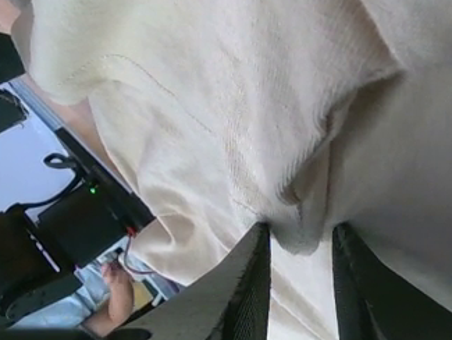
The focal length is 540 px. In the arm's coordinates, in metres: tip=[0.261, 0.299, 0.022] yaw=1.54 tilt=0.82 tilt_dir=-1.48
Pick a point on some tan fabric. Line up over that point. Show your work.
Tan fabric: pixel (313, 176)
Where the gripper would land: (302, 231)
Offset right in the image ≈ 0.001 m
Offset up in the image ≈ 0.026 m
Image right, in the arm's axes = (cos(yaw), sin(yaw)) = (cos(1.54), sin(1.54)) = (0.031, 1.000)
Image up, in the arm's axes = (-sin(yaw), cos(yaw)) = (-1.000, 0.031)
Move = offset right * image right + offset up * image up = 0.001 * (0.031, 1.000) + 0.026 * (-1.000, 0.031) = (-0.026, 0.002) m
New position = tip + move = (0.261, 0.299) + (-0.026, 0.002) = (0.235, 0.301) m
Length of the move = sqrt((-0.026)^2 + 0.002^2) = 0.026 m
Lined up to begin with (within 0.02 m)? 0.026 >= 0.02, so no
